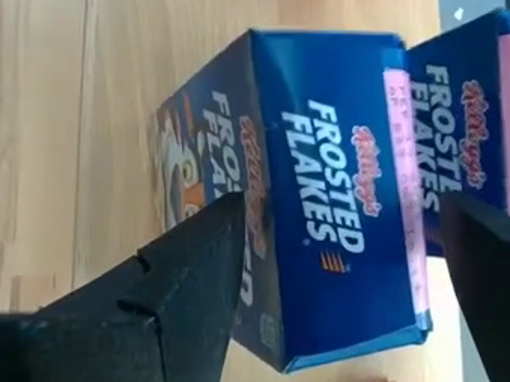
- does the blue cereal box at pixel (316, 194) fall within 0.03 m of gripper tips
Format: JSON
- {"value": true}
